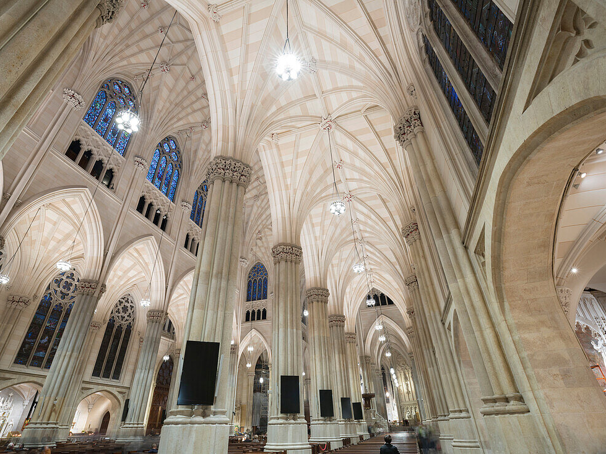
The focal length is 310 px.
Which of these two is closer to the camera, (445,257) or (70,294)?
(445,257)

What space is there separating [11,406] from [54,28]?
85.0 ft

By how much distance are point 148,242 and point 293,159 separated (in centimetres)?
978

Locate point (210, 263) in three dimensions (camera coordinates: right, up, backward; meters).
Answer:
(-2.42, -0.96, -7.93)

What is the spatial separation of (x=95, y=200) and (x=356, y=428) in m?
20.0

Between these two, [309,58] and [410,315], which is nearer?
[309,58]

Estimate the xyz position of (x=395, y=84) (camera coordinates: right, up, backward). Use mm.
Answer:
(2779, 4299, -9379)

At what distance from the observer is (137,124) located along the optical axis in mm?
8677

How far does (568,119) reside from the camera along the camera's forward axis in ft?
9.15

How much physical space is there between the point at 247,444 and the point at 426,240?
12.1 m

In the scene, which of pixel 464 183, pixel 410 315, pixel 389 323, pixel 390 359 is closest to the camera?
pixel 464 183

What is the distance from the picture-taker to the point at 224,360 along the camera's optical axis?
6890 millimetres

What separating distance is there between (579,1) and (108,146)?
60.4 feet

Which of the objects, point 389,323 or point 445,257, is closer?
point 445,257

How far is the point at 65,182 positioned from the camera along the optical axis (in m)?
13.2

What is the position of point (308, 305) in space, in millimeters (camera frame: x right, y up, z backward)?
(269, -4232, -16547)

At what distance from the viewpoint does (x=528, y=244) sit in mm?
4464

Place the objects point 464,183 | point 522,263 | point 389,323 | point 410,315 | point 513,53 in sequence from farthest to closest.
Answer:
point 389,323 → point 410,315 → point 464,183 → point 522,263 → point 513,53

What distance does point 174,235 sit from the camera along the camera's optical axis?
19.6 meters

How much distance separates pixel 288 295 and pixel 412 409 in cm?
3511

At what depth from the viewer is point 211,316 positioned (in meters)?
7.23

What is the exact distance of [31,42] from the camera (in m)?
3.42

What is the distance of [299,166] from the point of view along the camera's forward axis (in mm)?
14563
